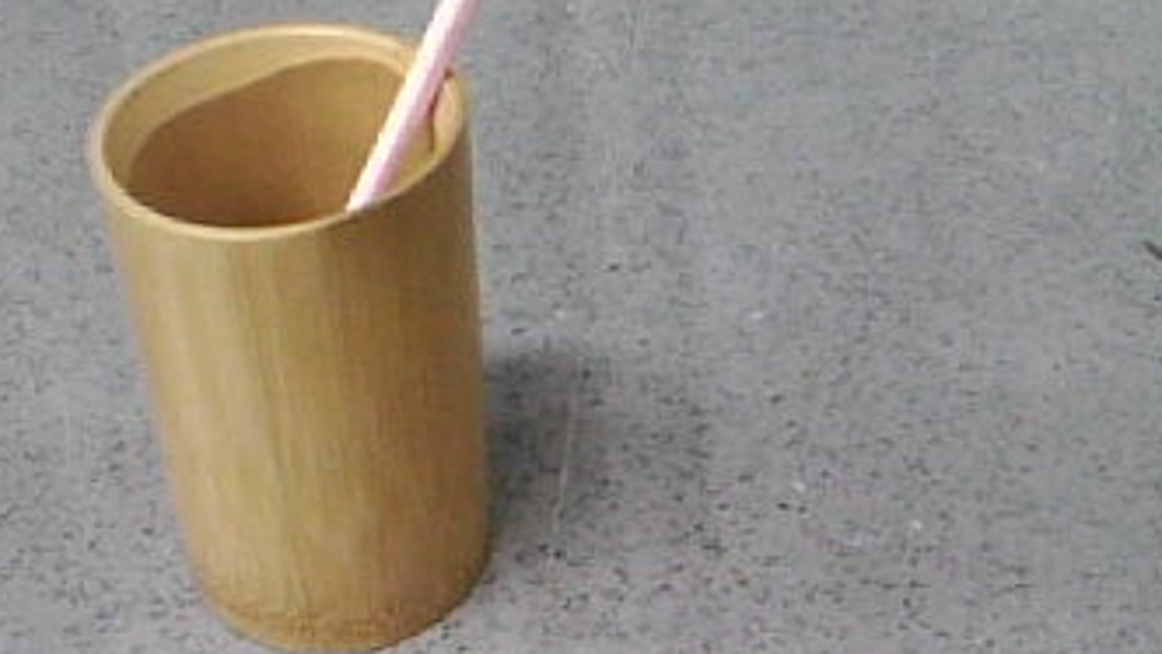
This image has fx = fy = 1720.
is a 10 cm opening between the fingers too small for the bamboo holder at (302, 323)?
no

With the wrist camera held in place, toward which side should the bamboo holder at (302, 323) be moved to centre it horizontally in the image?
right

